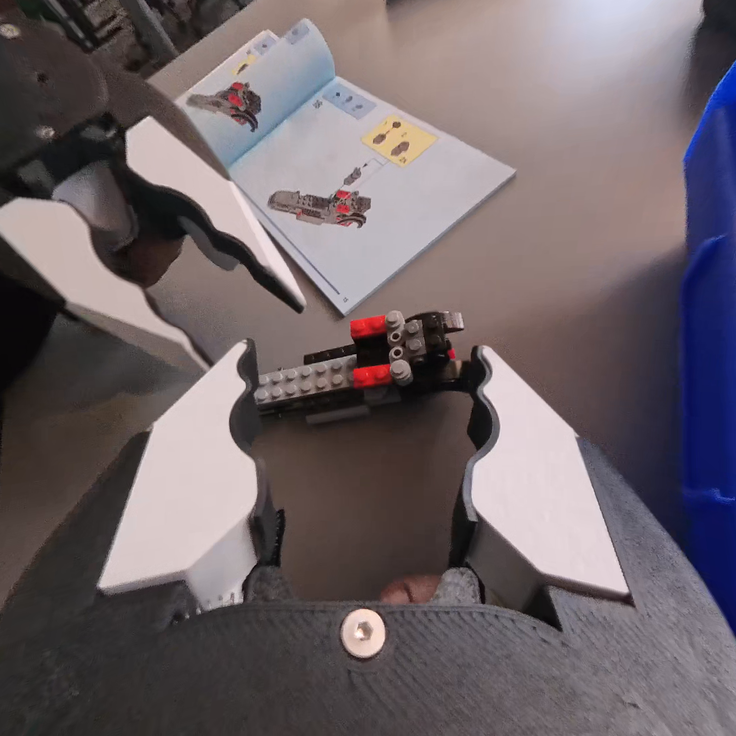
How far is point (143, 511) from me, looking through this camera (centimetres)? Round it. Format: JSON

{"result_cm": 7}

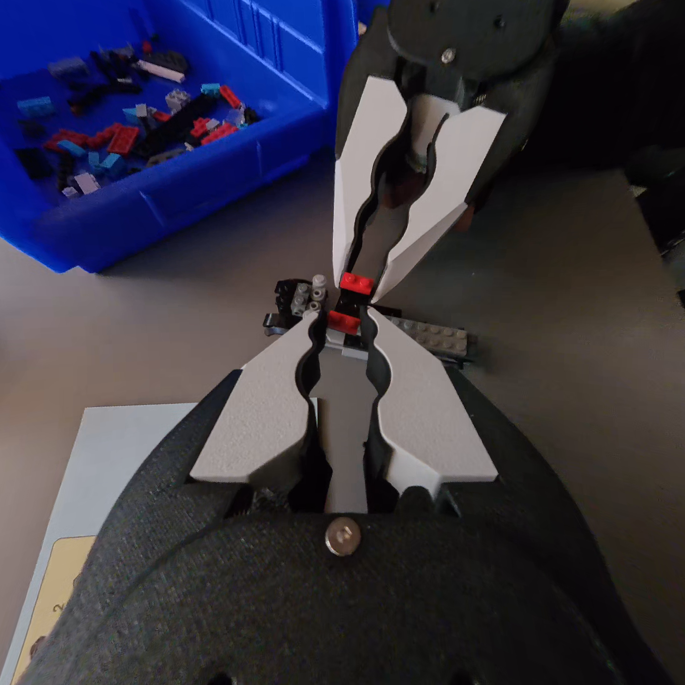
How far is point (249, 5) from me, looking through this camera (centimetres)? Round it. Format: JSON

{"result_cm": 20}

